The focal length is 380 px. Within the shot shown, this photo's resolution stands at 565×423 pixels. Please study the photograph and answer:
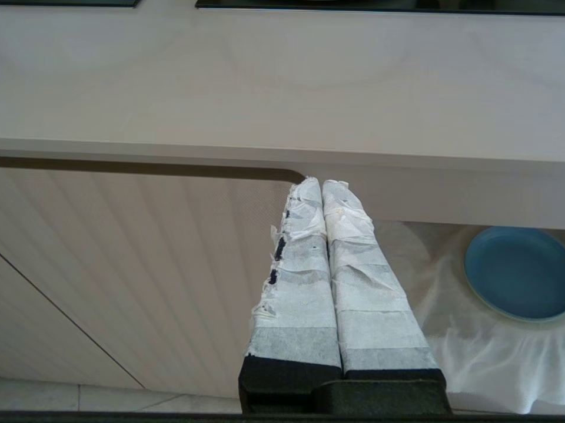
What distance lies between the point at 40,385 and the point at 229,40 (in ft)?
3.685

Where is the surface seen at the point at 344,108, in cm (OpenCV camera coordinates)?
(5.7, -9.4, 34.7)

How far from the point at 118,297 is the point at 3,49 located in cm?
35.0

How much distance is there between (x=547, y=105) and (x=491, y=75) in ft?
0.205

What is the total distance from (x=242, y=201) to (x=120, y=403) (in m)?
0.940

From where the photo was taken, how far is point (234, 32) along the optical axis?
17.75 inches

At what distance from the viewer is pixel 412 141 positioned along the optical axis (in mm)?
315

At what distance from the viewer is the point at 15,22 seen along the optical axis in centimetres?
48.7

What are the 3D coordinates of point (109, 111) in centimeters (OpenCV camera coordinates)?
(-16.0, -9.3, 35.6)

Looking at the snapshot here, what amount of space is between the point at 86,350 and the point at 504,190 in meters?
0.816

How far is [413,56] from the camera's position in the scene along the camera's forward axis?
0.406 metres

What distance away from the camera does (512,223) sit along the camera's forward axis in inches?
14.05

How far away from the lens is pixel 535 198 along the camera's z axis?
0.325 meters

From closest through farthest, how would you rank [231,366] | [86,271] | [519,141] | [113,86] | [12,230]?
[519,141] < [113,86] < [12,230] < [86,271] < [231,366]

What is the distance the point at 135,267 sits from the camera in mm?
492

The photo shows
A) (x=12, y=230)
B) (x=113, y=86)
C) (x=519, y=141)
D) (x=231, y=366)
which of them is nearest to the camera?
(x=519, y=141)

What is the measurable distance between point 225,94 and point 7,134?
0.197 metres

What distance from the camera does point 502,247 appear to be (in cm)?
73.7

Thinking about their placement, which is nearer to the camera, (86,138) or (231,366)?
(86,138)

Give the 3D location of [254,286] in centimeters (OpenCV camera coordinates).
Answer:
(-3.6, 10.0, 50.4)

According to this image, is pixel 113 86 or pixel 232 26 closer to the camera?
pixel 113 86

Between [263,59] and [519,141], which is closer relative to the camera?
[519,141]

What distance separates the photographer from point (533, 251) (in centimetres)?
72.0
